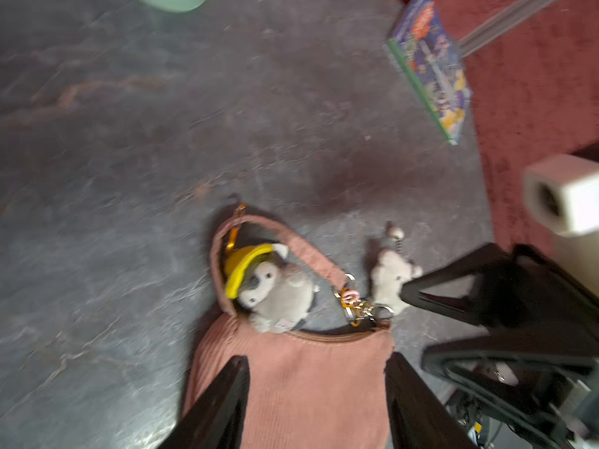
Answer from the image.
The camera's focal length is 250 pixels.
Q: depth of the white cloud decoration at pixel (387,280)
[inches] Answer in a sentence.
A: Along the camera's viewing axis, the white cloud decoration at pixel (387,280) is 13.4 in out.
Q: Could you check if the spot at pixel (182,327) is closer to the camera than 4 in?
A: No
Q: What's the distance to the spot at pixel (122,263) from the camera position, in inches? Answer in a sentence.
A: The spot at pixel (122,263) is at a depth of 8.4 in.
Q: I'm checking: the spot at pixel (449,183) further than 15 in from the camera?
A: Yes
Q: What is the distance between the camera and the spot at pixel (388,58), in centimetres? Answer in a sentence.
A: The range from the camera to the spot at pixel (388,58) is 45.8 cm.
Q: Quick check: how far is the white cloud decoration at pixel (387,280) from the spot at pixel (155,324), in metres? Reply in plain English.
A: Straight-line distance, the white cloud decoration at pixel (387,280) to the spot at pixel (155,324): 0.269 m.
